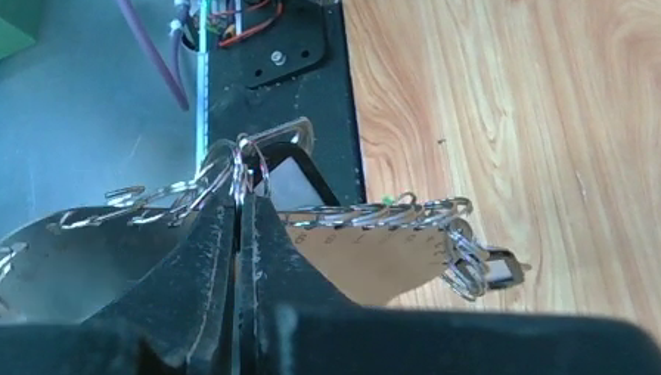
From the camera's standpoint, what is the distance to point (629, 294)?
0.32 metres

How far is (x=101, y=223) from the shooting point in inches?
5.61

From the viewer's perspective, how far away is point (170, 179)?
0.48m

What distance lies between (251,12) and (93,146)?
188 millimetres

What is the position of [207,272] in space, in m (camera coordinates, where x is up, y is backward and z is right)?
(-0.013, -0.095, -0.019)

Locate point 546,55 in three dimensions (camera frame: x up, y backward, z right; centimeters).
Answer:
(7.6, -37.6, 12.1)

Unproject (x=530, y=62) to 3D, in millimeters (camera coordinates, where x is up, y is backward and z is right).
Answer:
(73, -380, 114)

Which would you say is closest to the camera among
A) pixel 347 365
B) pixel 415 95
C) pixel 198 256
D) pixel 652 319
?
pixel 347 365

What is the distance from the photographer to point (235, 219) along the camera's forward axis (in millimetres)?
124

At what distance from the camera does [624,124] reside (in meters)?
0.35

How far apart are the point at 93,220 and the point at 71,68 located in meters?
0.52

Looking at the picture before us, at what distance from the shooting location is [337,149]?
16.57 inches

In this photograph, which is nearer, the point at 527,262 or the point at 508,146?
the point at 527,262

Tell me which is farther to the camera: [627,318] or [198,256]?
[627,318]

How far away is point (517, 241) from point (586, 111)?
0.08 m

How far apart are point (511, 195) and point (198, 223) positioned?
10.68 inches

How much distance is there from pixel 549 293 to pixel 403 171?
0.349 feet

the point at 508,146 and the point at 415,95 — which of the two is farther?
the point at 415,95

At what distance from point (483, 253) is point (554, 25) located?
0.23 meters

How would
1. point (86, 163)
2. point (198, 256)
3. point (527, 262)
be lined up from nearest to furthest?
point (198, 256)
point (527, 262)
point (86, 163)

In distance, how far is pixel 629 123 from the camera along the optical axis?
0.34 meters

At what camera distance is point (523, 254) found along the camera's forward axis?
13.75 inches

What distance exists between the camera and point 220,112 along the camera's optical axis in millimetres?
479
